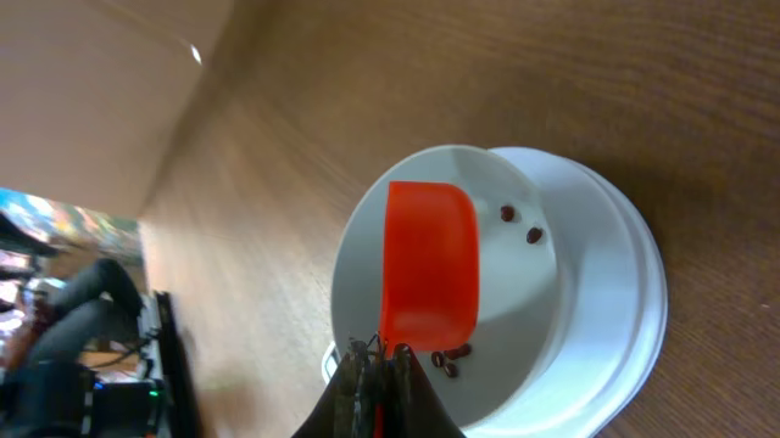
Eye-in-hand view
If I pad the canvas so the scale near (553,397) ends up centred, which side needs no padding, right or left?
left
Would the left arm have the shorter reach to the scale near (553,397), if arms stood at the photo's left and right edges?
no
